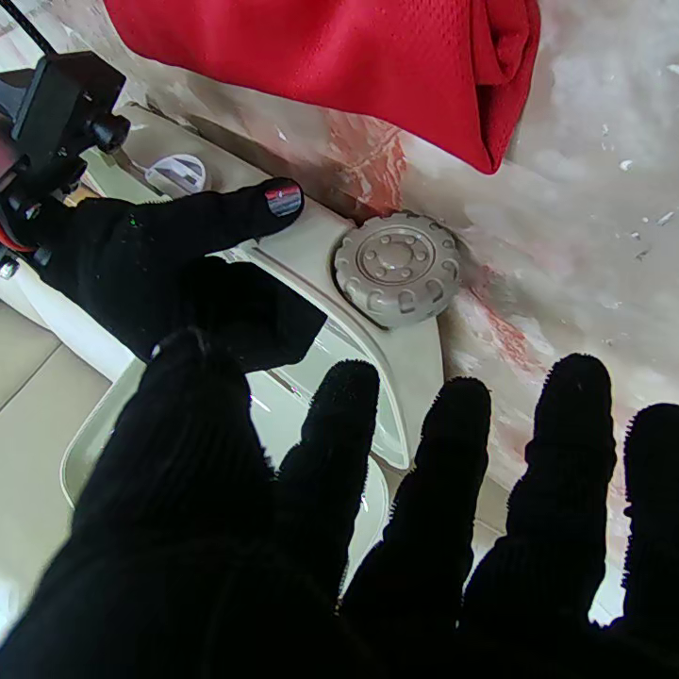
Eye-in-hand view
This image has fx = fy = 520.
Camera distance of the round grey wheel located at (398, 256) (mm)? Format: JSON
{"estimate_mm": 225}
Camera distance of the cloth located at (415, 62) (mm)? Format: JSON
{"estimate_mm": 144}
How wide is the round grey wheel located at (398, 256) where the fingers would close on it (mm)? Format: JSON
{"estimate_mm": 54}
